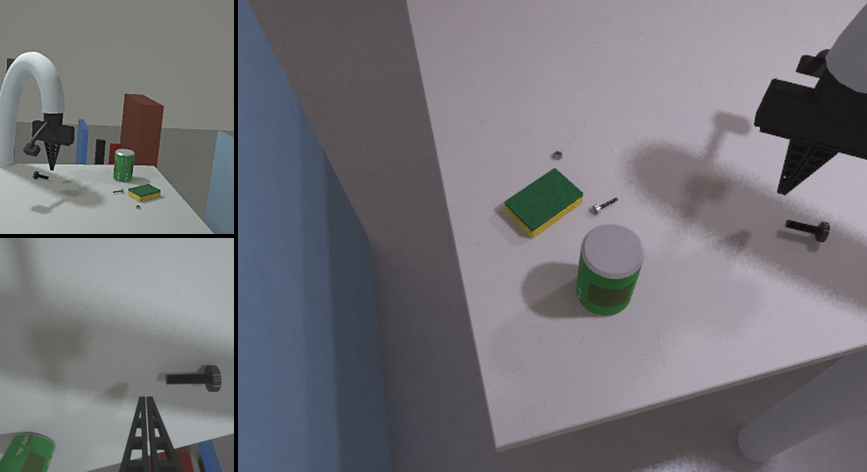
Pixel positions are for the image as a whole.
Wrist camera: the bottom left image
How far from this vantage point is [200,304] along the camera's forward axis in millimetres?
149

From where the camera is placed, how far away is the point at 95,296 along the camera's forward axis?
156mm

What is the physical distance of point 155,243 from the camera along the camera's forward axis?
126 mm

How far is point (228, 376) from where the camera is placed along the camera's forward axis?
0.645 ft

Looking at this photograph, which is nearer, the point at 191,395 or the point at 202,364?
the point at 202,364

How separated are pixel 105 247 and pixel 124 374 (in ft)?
0.429

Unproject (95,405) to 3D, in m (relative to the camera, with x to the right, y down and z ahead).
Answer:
(-0.030, 0.073, 0.254)

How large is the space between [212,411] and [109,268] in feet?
0.754

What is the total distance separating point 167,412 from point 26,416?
216mm

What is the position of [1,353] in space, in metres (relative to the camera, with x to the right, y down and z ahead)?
(-0.128, -0.002, 0.207)

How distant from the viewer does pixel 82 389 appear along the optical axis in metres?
0.234

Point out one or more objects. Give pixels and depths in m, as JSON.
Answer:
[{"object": "bolt", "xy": [206, 378], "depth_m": 0.178}]

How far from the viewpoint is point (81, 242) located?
13.2 centimetres

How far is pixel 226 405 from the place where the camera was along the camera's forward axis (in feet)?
0.753

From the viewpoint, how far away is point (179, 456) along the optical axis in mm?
2069

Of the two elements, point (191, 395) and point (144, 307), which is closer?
point (144, 307)

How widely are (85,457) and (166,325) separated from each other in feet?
1.082
